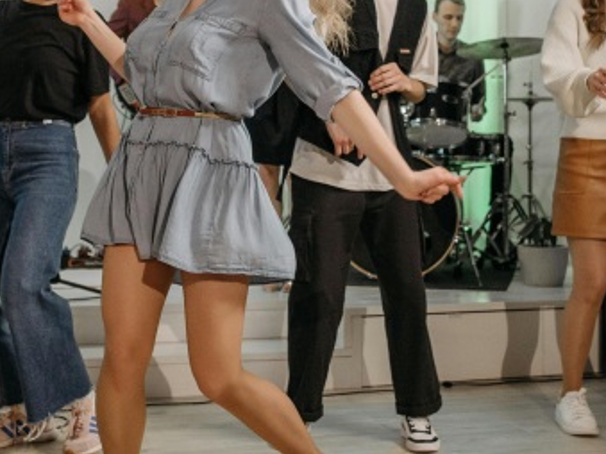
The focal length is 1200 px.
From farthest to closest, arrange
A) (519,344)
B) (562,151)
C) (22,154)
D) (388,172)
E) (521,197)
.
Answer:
(521,197) → (519,344) → (562,151) → (22,154) → (388,172)

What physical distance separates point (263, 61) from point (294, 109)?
0.95 metres

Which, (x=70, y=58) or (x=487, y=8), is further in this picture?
(x=487, y=8)

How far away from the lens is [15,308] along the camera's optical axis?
3087mm

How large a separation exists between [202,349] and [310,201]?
1044 millimetres

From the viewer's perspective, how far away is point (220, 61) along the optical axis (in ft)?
7.42

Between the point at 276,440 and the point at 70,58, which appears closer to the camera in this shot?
the point at 276,440

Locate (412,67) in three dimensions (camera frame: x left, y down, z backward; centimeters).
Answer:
(-31, -46, -341)

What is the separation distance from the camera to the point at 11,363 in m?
3.35

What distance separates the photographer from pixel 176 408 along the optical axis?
4.02 m

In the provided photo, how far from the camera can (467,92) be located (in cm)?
592

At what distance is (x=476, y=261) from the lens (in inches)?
239

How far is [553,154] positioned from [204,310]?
14.6ft

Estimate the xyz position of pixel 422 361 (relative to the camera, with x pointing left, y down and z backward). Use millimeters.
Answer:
(-345, 387, -3490)

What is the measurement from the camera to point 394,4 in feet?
11.0

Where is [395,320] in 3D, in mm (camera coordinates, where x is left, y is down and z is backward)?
(-266, 267, -3455)

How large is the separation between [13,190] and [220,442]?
958 millimetres

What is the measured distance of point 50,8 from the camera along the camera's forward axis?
3.24m

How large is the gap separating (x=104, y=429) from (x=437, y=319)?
7.41 feet

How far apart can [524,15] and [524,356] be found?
9.25 feet

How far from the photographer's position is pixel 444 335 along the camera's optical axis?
4454mm

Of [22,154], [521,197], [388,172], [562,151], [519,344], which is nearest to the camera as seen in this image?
[388,172]

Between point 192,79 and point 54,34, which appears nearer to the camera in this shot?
point 192,79
